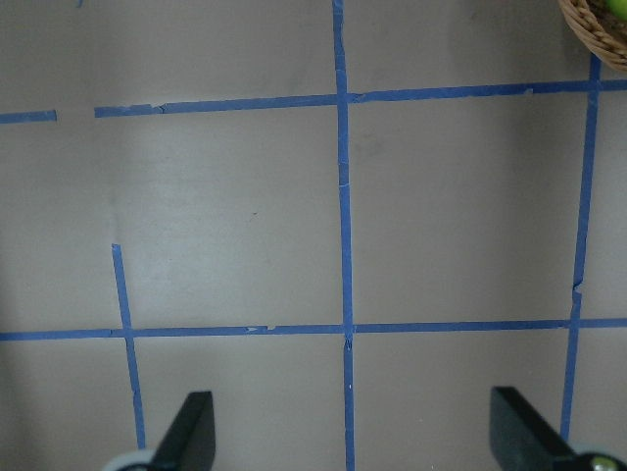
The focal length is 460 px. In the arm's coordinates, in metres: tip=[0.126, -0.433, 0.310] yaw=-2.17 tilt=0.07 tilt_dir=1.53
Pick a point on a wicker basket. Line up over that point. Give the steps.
Wicker basket: pixel (600, 29)
Going straight down, the gripper lands at: (346, 246)
Error right in the image ≈ 0.198 m
Error up in the image ≈ 0.183 m
Image right, in the arm's axes = (cos(yaw), sin(yaw)) = (cos(-2.17), sin(-2.17)) = (-0.564, -0.826)
Image up, in the arm's axes = (-sin(yaw), cos(yaw)) = (0.826, -0.564)
Move = error right · image right + error up · image up = 0.198 · (-0.564, -0.826) + 0.183 · (0.826, -0.564) = (0.039, -0.267) m
Target = tip + move = (0.126, -0.433) + (0.039, -0.267) = (0.165, -0.700) m
Length of the move = √(0.039² + (-0.267)²) = 0.270 m
Lined up before the move (within 0.02 m)? 0.270 ≥ 0.02, so no
